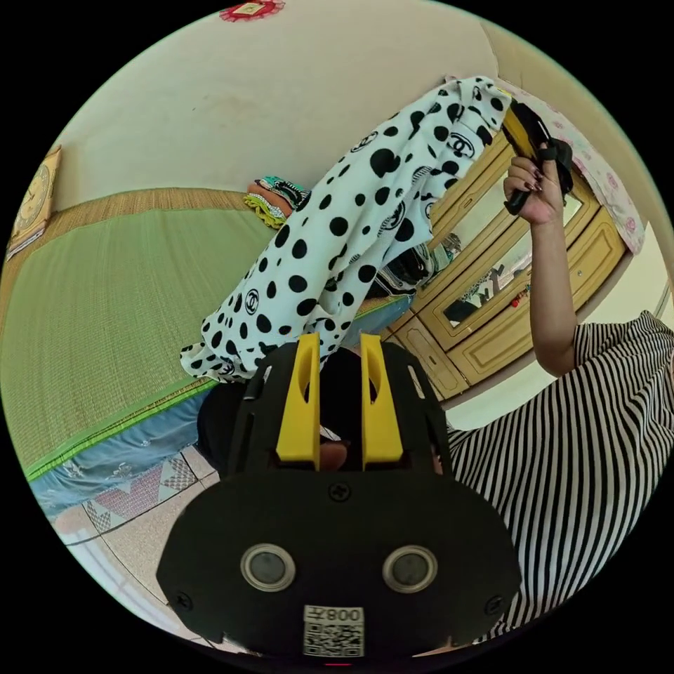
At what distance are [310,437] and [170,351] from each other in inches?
15.45

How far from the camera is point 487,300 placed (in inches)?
43.04

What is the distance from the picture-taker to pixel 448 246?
1.213m

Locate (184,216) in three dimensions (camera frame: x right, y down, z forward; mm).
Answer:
(-588, -482, 515)

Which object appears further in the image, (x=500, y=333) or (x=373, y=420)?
(x=500, y=333)

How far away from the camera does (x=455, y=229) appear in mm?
1092

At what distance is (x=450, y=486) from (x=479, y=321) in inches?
57.91

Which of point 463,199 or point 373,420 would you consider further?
point 463,199

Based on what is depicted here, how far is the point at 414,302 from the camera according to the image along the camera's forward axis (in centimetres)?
141.5

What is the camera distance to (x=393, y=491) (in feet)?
0.153

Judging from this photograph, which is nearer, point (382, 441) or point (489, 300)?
point (382, 441)

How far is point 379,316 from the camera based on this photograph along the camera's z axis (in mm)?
939

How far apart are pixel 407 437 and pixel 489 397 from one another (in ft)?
5.249

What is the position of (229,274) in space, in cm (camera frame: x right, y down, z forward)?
(-31.4, -19.8, 49.4)

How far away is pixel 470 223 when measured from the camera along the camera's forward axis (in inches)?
39.70

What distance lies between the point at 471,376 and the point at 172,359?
171.3 cm

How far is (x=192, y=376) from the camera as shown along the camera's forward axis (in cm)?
31.0
